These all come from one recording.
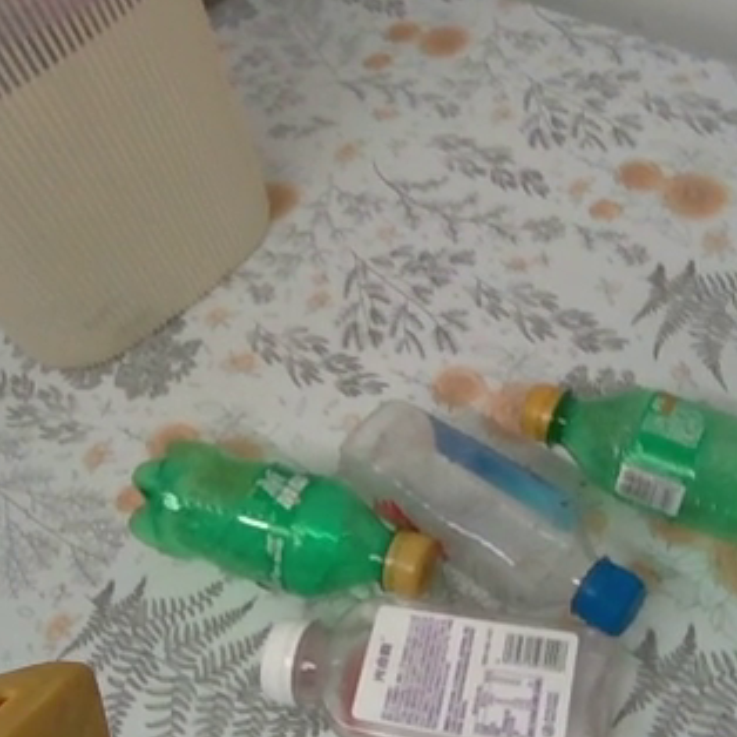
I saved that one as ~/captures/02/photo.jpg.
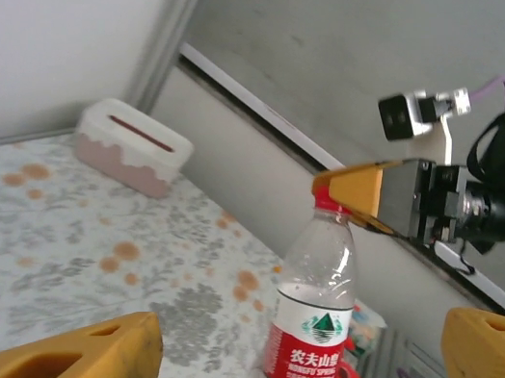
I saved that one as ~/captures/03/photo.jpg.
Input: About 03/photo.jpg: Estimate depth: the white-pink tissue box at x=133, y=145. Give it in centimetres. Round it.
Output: Close to 67 centimeters.
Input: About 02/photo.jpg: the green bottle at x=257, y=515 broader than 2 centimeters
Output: Yep
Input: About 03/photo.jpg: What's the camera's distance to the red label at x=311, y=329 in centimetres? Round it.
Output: 27 centimeters.
